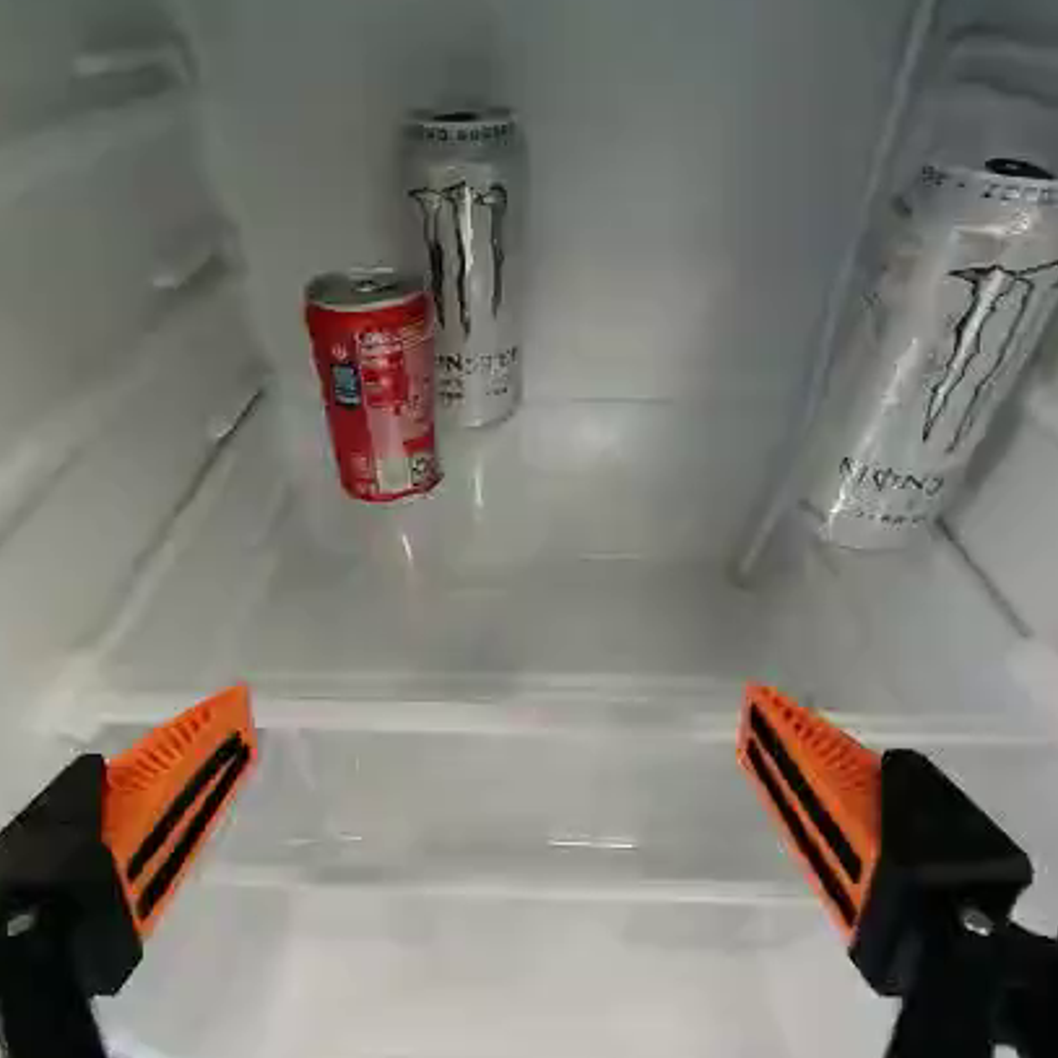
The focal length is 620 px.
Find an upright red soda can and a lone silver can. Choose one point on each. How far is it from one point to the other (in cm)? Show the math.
Upright red soda can: pixel (375, 386), depth ≈ 27.7 cm
Lone silver can: pixel (952, 347), depth ≈ 22.1 cm
Offset in the image plane ≈ 21.8 cm
Depth offset = 27.7 − 22.1 = 5.6 cm
Straight-line distance = √(offset in the image plane² + depth offset²) = √(21.8² + 5.6²) = 22.5 cm
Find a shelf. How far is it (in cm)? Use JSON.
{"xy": [544, 523], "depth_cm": 49.7}
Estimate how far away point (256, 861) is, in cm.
37.7
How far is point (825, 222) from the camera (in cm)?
34.9
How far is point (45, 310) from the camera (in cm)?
23.3
